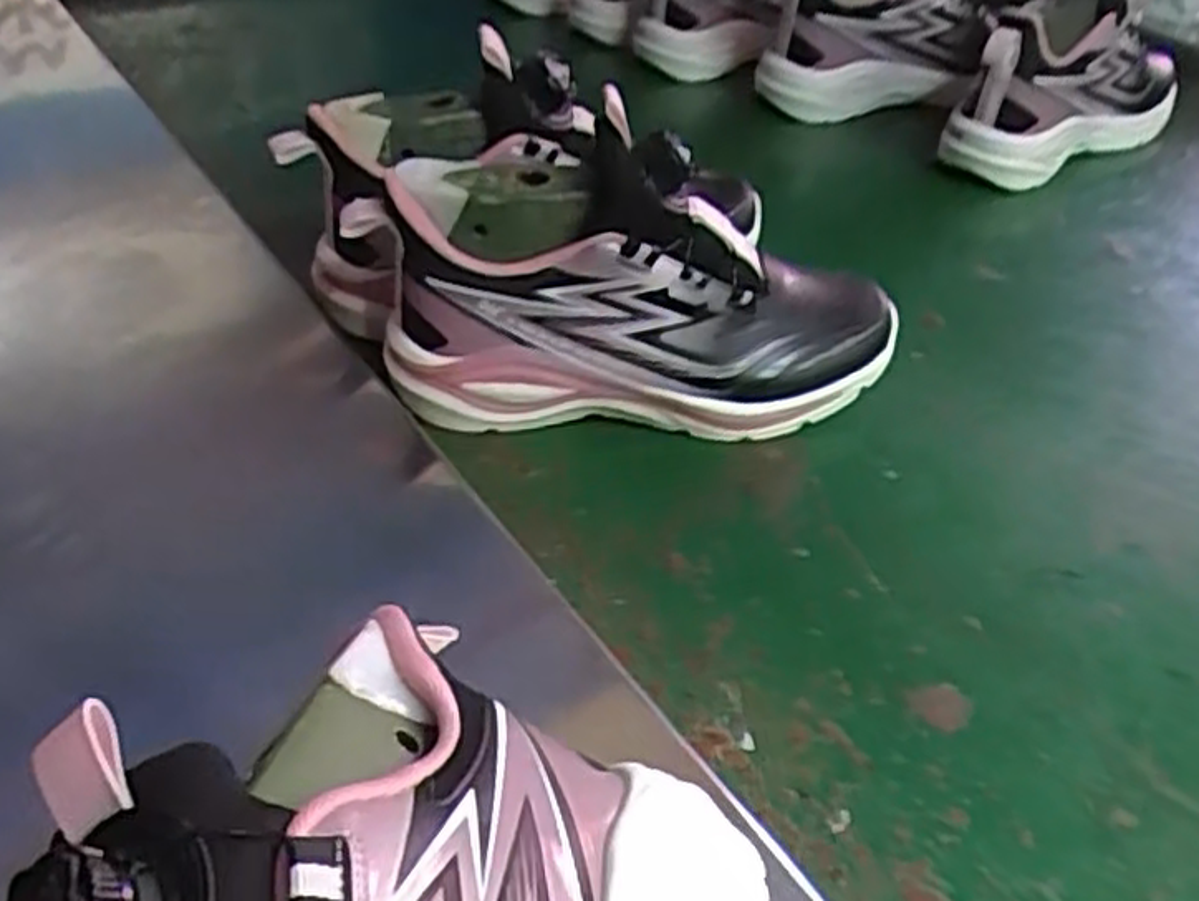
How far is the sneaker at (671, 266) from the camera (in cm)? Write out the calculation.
Edges: (388, 315), (898, 315)
True span parallel to the image plane ≈ 25.7 cm
Span in the image = 898 − 388 = 510 px
Focal length ≈ 1080 px
Distance = focal length × true span ÷ span in the image = 1080 × 25.7 ÷ 510 = 54.4 cm
